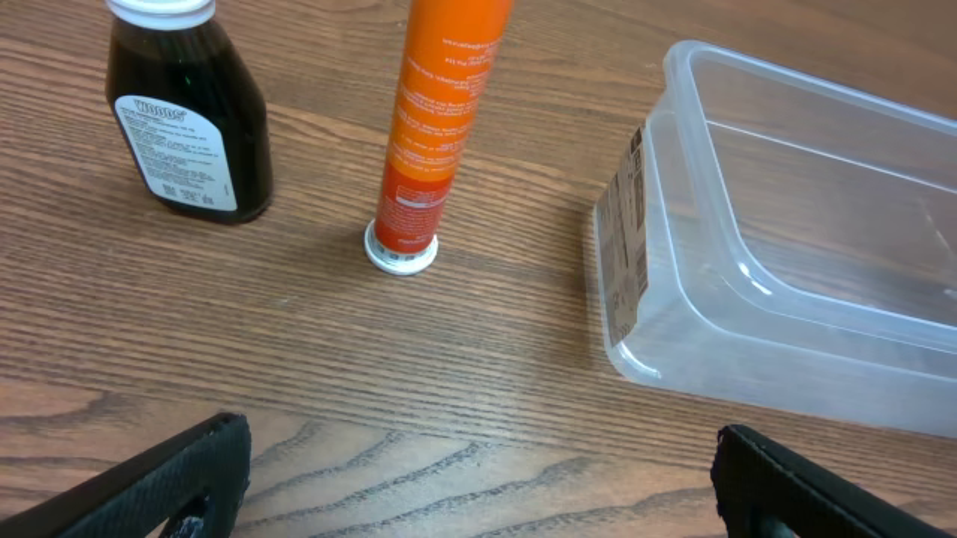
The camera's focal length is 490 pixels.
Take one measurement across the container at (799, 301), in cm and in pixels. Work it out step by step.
Physical size ≈ 15.3 cm
Opposite edges: (770, 405), (827, 83)
Size in pixels = √((827 - 770)² + (405 - 83)²) = 327 px
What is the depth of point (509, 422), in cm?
20.3
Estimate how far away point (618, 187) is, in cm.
23.8
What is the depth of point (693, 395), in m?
0.235
